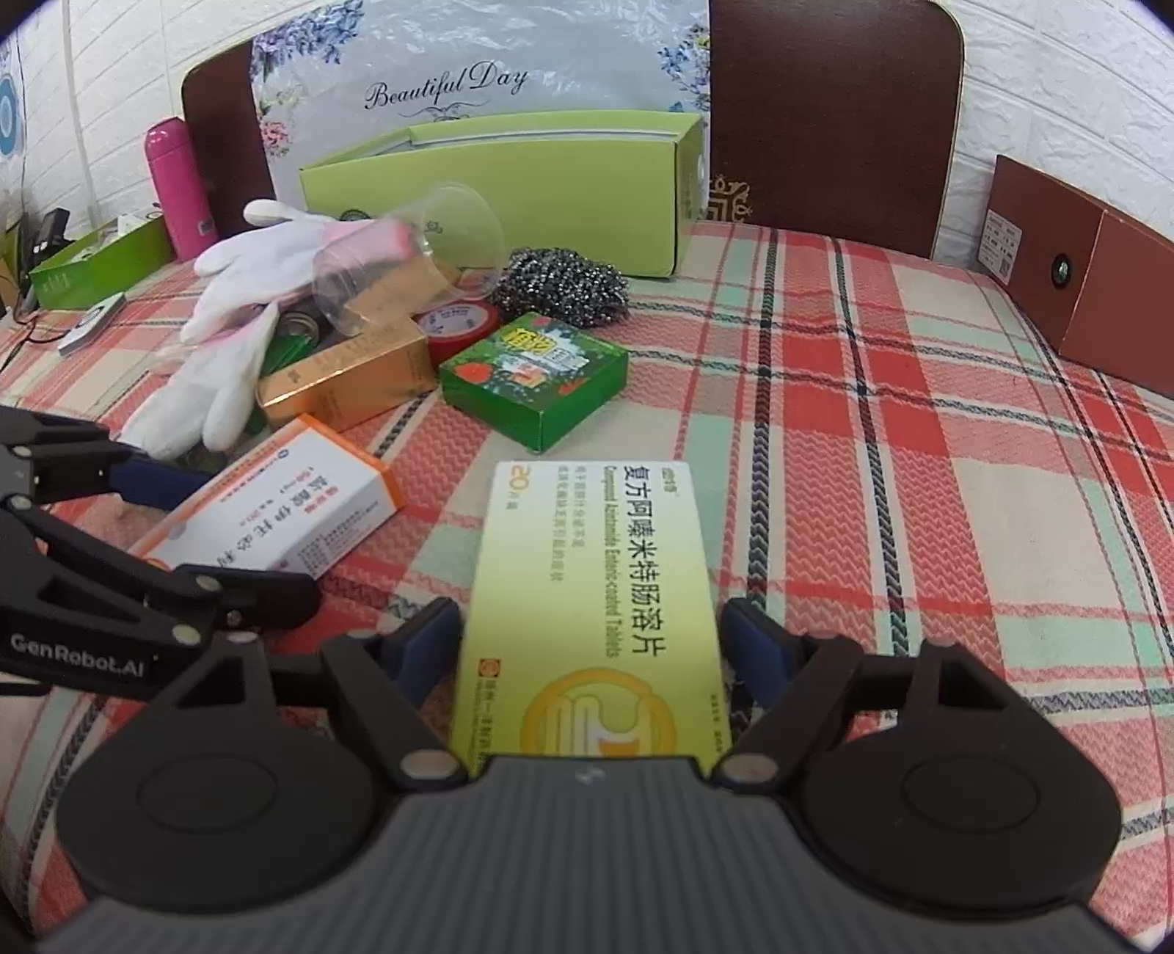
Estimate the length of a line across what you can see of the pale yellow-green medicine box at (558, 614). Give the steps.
True span ≈ 6.0 cm
Edge pixels: (467, 616), (715, 613)
Span in the image = √((715 − 467)² + (616 − 613)²) = 248 px
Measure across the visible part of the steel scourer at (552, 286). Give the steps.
True span ≈ 7.0 cm
Edge pixels: (496, 282), (628, 293)
Span in the image = √((628 − 496)² + (293 − 282)²) = 132 px
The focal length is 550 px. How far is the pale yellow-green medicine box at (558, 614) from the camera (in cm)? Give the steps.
Depth = focal length × true span / span in the image = 550 × 6.0 / 248 = 13.3 cm
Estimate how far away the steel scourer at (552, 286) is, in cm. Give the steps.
Depth = focal length × true span / span in the image = 550 × 7.0 / 132 = 29.2 cm
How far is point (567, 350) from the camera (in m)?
0.24
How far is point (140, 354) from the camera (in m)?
0.32
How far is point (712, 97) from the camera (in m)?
0.36
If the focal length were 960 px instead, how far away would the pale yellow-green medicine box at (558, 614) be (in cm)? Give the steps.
Depth = focal length × true span / span in the image = 960 × 6.0 / 248 = 23.2 cm
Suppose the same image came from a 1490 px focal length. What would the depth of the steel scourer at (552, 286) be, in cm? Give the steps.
Depth = focal length × true span / span in the image = 1490 × 7.0 / 132 = 79.0 cm
